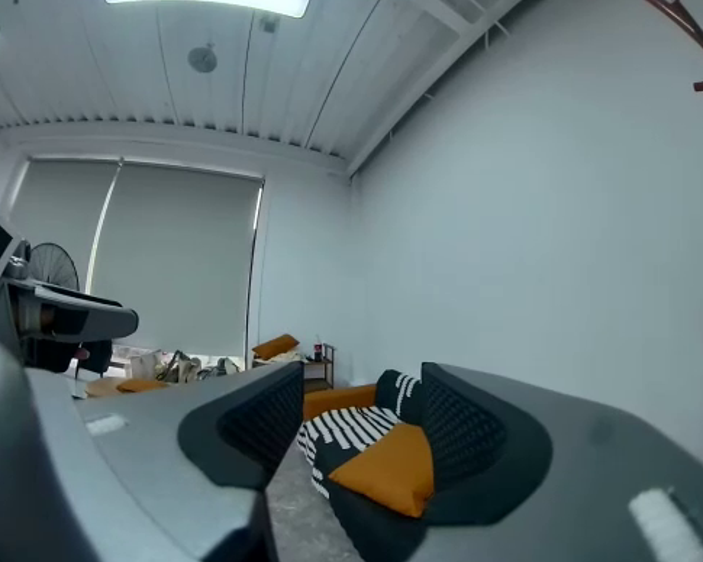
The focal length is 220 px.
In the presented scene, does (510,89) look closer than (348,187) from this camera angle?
Yes

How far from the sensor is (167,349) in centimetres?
175.1

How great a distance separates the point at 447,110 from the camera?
120.2 cm

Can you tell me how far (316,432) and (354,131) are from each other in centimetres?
258.5

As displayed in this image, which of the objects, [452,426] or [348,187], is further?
[348,187]

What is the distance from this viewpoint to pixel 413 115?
61.01 inches

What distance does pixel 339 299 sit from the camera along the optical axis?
7.490 feet

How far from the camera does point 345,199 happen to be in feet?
8.037

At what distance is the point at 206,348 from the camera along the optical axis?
1.903 meters

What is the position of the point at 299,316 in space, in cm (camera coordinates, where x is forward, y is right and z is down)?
(210.5, -50.7, 34.9)

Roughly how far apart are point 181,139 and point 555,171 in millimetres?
2993

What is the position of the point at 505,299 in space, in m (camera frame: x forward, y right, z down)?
(0.891, 0.715, 0.098)

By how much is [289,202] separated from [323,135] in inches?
31.80

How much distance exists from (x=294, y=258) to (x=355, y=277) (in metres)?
0.659

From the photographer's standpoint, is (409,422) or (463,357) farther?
(409,422)

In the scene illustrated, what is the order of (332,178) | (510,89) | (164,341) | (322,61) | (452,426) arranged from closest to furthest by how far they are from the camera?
(452,426) → (510,89) → (322,61) → (164,341) → (332,178)

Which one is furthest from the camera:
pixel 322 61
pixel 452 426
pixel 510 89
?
pixel 322 61

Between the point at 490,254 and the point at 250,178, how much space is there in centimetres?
239.8

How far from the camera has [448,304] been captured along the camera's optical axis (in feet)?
3.963

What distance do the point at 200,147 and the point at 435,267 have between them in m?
2.526

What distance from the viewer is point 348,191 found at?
2.474m

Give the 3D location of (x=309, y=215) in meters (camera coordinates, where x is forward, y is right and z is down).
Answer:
(2.253, -0.456, -0.703)

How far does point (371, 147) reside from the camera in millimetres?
1930
